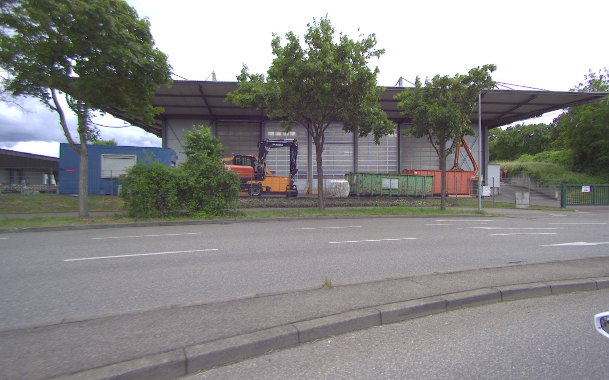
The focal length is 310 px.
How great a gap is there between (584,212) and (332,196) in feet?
50.2

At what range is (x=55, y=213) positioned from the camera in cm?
1341

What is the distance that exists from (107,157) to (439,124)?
786 inches

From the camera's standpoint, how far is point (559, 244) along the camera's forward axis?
8450 millimetres

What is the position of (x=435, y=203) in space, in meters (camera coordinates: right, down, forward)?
(9.56, 0.82, 23.22)

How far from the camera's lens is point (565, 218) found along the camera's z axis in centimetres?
1587

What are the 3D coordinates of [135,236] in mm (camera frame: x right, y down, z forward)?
(-4965, 1228, 9039)

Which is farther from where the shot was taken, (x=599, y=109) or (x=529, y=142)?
(x=529, y=142)

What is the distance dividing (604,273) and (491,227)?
696cm

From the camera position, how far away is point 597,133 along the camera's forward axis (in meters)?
34.6

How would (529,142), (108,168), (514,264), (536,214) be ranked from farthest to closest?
(529,142), (536,214), (108,168), (514,264)

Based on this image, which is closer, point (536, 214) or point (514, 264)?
point (514, 264)

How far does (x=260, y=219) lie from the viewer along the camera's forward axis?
14.2m

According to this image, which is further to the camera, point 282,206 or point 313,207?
point 282,206

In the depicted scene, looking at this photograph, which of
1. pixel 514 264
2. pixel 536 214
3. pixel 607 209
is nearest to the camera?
pixel 514 264

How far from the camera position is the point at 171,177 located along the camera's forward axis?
1359 cm

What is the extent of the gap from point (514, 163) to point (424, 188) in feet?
99.6

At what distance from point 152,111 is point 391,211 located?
43.9 ft

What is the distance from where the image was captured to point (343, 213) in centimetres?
1607

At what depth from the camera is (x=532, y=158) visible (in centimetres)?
5057

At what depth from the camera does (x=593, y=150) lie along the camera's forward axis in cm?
3744

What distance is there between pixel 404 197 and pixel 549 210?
29.2 ft

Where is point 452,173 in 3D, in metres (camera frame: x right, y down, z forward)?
(14.90, -1.85, 31.95)
